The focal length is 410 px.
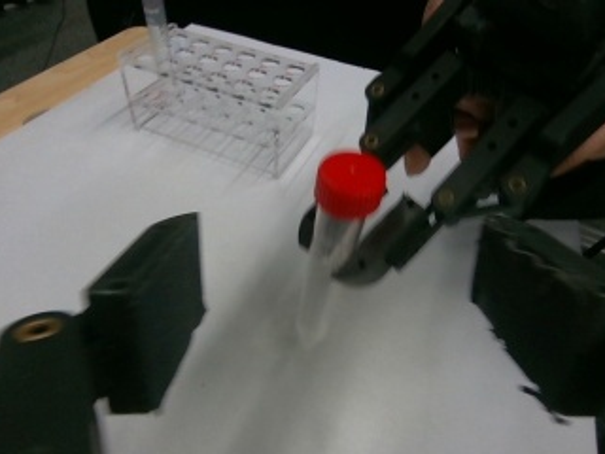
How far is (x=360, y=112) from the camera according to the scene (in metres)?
0.45

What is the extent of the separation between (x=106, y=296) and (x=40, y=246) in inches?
10.58

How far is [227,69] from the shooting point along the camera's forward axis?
0.35 metres

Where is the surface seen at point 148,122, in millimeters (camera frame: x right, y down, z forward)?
(-151, -103, 399)

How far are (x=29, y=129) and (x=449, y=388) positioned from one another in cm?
41.4

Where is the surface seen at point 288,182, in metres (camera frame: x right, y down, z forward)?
(-0.012, -0.039, 0.357)

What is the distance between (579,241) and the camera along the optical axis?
0.34 meters

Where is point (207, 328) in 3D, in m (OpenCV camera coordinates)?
(-0.060, 0.063, 0.256)

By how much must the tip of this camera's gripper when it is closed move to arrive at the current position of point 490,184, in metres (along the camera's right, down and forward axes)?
(0.057, -0.022, 0.033)

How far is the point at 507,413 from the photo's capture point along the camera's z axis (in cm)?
23.5

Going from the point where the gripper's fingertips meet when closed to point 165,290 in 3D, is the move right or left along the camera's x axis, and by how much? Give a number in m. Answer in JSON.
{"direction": "left", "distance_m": 0.037}

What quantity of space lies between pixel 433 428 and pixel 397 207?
14.7cm

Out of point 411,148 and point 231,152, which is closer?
point 411,148

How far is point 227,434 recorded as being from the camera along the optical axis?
21.5 centimetres

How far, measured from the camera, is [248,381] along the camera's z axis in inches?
9.28

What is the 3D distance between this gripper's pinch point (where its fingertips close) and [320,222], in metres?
0.03

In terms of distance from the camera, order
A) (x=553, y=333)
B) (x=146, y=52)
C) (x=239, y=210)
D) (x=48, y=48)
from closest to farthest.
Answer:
(x=553, y=333), (x=239, y=210), (x=146, y=52), (x=48, y=48)

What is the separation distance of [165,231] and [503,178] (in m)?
0.11

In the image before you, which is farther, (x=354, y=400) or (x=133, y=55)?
(x=133, y=55)

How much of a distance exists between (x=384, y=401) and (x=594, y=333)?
18.8 centimetres

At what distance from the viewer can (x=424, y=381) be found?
0.24 metres

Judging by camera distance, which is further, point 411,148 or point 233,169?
point 233,169

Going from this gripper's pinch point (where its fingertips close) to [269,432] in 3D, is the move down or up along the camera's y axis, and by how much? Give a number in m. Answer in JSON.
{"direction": "down", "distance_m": 0.103}

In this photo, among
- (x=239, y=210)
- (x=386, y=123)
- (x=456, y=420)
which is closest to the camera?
(x=386, y=123)

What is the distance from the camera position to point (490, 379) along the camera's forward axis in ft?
0.81

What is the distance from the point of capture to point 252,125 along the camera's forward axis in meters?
0.39

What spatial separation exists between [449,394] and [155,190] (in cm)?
26.3
